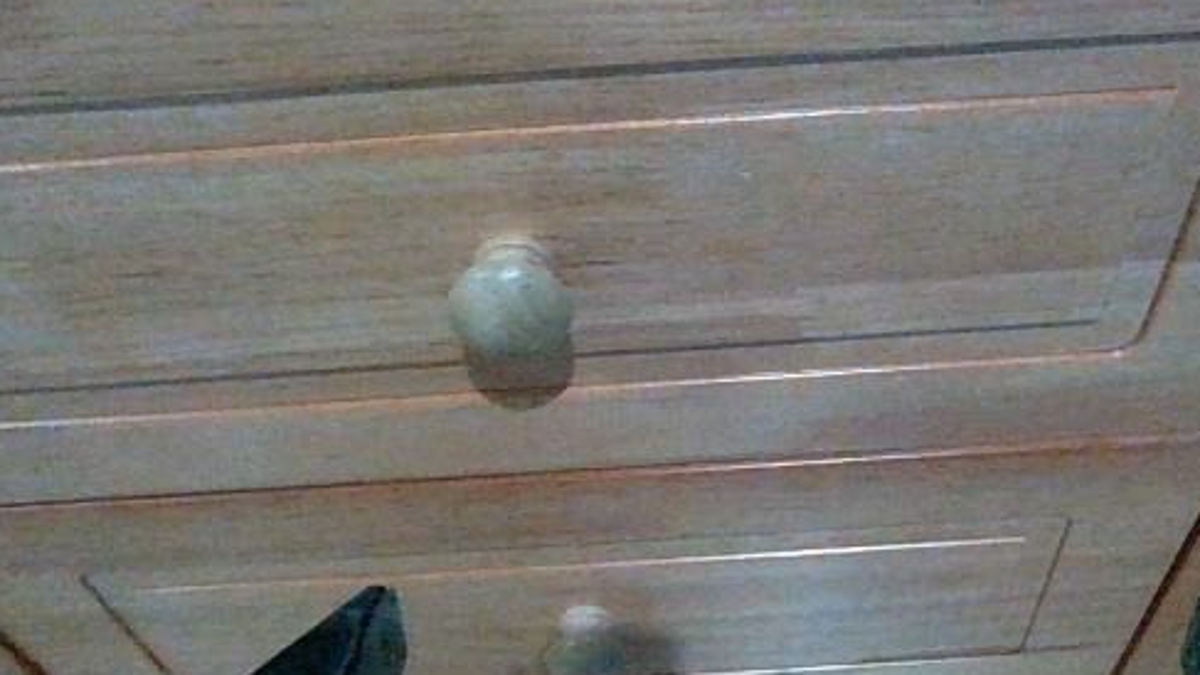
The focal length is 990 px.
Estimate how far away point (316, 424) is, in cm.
23.8
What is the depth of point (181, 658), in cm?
31.9
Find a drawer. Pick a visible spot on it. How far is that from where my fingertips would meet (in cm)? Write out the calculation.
Where the fingertips would meet: pixel (790, 630), depth ~ 10.2 cm
Drawer: pixel (932, 575), depth ~ 30.1 cm
Ahead = object depth - fingertip depth = 30.1 - 10.2 = 19.9 cm
Right of the fingertips ~ 6.1 cm
Down from the fingertips ~ 2.5 cm
Straight-line distance = sqrt(ahead**2 + right**2 + down**2) = sqrt(19.9**2 + 6.1**2 + 2.5**2) = 21.0 cm
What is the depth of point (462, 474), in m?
0.25
